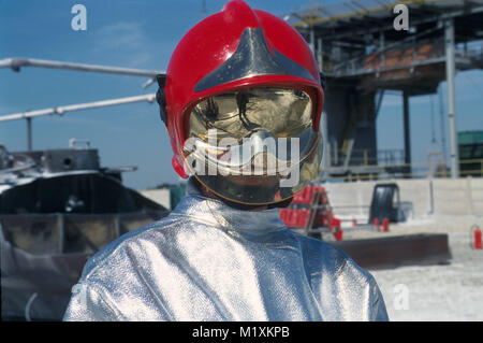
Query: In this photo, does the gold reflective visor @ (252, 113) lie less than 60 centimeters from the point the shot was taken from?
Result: no
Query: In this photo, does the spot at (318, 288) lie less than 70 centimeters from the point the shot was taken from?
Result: no
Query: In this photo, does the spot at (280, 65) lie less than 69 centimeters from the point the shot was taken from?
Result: no
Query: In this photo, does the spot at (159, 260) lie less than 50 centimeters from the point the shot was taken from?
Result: no
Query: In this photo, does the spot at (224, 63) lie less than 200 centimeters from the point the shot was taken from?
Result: yes
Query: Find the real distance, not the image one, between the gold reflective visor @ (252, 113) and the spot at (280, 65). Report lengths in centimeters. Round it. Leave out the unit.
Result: 9
